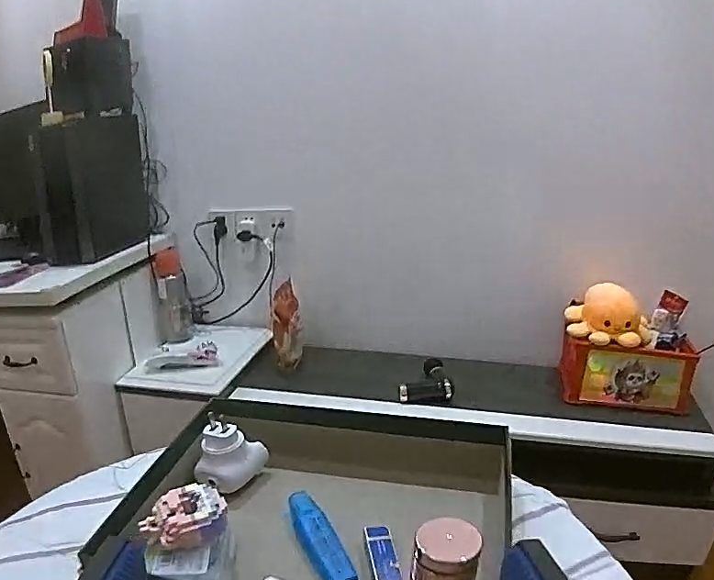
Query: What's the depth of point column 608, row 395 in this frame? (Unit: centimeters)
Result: 123cm
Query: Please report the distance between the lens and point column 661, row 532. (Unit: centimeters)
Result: 109cm
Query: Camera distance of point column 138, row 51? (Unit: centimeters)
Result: 145cm
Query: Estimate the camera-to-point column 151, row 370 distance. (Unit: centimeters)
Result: 136cm
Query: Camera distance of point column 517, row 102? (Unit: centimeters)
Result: 130cm
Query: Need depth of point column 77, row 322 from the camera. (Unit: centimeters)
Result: 118cm
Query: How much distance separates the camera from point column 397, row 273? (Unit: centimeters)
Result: 149cm
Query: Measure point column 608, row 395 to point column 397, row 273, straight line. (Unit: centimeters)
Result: 61cm
